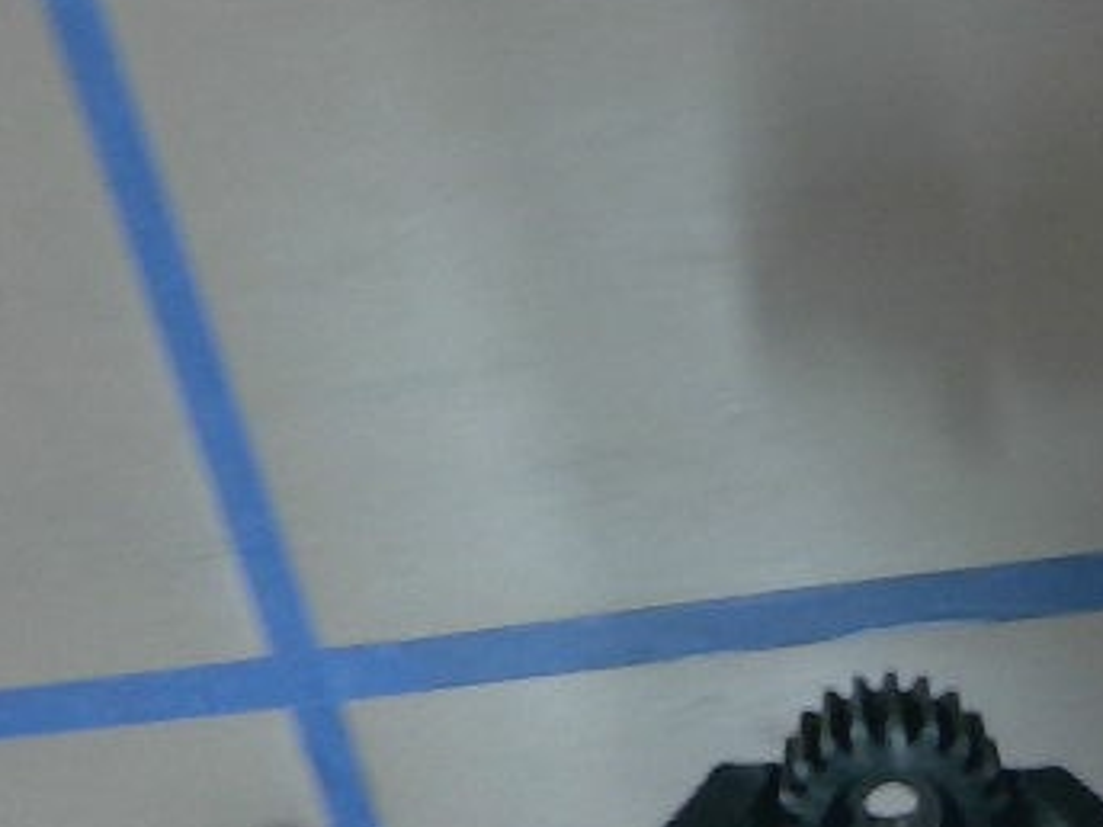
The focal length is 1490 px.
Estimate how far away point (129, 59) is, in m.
0.206
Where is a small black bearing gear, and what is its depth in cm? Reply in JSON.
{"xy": [899, 796], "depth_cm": 14.2}
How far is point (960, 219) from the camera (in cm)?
19.6
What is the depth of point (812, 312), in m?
0.201
